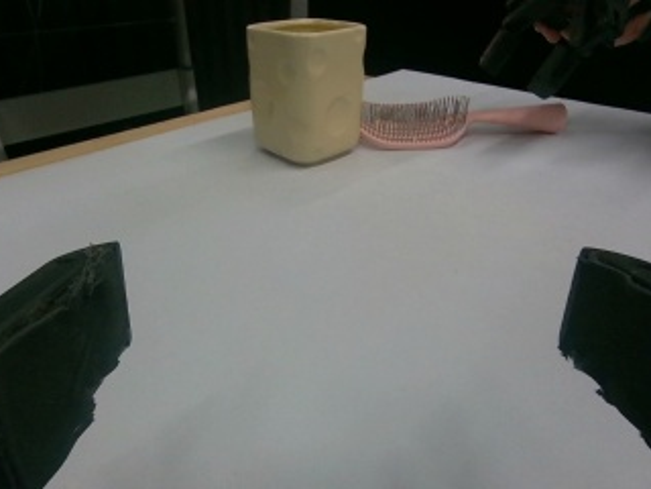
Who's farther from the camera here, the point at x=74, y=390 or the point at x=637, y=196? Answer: the point at x=637, y=196
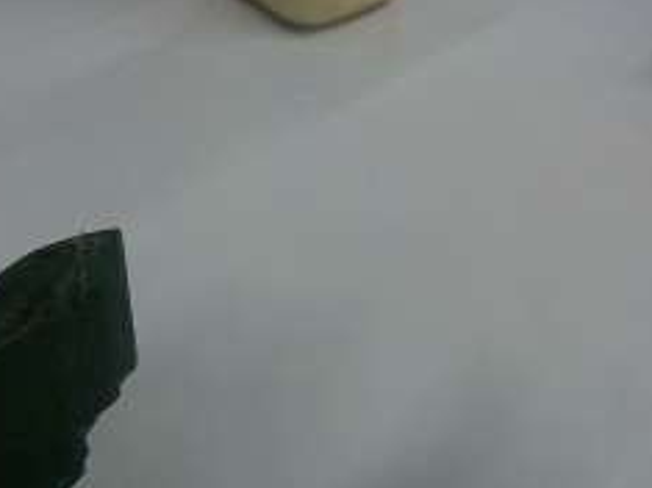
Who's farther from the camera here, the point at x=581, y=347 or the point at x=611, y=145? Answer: the point at x=611, y=145
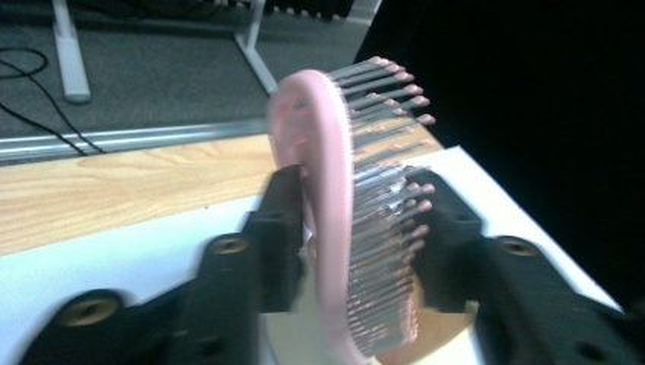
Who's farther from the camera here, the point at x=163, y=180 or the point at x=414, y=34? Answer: the point at x=414, y=34
